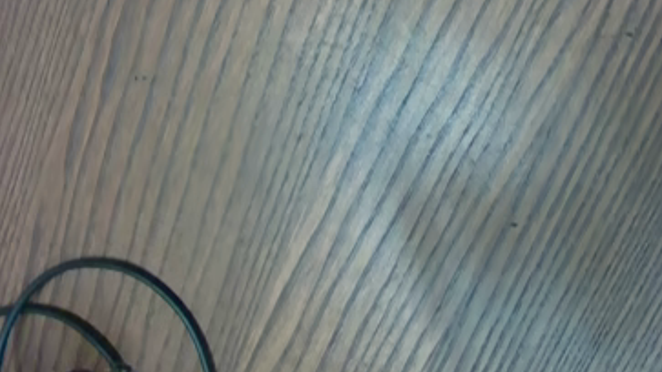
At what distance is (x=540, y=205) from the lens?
213 millimetres

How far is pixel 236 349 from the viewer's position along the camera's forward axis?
26.4 centimetres

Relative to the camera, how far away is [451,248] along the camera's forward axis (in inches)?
8.93

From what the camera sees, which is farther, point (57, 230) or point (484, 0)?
point (57, 230)

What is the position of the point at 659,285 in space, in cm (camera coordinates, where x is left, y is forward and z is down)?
(-11.9, 20.1, 3.6)

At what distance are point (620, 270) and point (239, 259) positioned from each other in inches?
6.06

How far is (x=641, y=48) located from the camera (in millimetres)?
196

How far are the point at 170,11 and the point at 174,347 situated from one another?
0.146m

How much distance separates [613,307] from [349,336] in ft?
0.345

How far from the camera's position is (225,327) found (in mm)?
265

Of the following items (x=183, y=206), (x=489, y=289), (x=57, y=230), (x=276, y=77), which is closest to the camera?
(x=489, y=289)

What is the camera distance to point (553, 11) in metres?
0.205

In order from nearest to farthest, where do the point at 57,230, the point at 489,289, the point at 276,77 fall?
the point at 489,289 → the point at 276,77 → the point at 57,230

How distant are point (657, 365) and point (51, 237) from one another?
0.875 feet

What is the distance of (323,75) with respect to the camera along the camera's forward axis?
238mm

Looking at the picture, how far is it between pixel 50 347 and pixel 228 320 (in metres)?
0.097

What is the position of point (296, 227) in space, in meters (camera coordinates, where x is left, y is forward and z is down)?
(0.013, 0.249, 0.017)

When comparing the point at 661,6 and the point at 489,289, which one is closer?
the point at 661,6

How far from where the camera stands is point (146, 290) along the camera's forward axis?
0.277m

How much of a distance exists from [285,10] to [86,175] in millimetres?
119

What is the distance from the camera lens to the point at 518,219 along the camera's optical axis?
0.711 feet

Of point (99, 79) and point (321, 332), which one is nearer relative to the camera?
point (321, 332)

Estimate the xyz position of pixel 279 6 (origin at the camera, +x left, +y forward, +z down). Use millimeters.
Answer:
(20, 242, -72)
